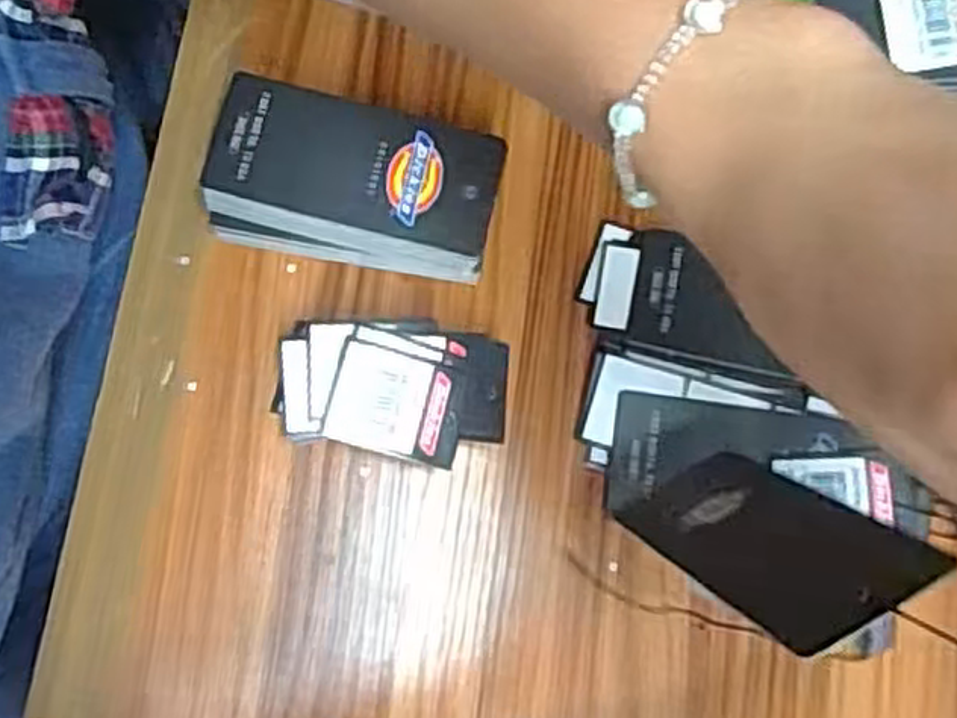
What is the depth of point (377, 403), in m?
0.38
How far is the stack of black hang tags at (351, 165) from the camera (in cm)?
41.0
